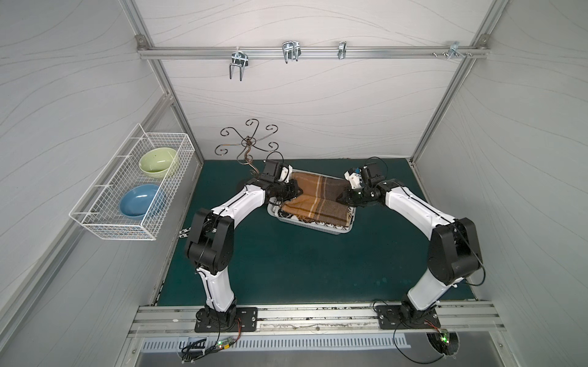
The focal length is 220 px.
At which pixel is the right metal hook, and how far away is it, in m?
(455, 51), 0.774 m
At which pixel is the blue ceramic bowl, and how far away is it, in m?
(143, 201), 0.677 m
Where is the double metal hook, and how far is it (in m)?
(239, 58), 0.791 m
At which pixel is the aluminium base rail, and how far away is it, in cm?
(362, 320), 76.4 cm
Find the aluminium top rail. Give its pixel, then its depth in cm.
(477, 52), 79.6 cm
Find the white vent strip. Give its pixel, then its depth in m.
(243, 342), 0.710 m
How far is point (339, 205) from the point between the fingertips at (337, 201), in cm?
4.6
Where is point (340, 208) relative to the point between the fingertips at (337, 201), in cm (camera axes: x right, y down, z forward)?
0.4, 2.0, -5.7
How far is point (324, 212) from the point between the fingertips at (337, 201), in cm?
9.8
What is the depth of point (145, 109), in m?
0.82
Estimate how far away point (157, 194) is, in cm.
60.8
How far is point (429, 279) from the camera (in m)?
0.56
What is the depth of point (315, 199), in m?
0.88
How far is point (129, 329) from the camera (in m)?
0.73
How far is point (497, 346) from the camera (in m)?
0.71
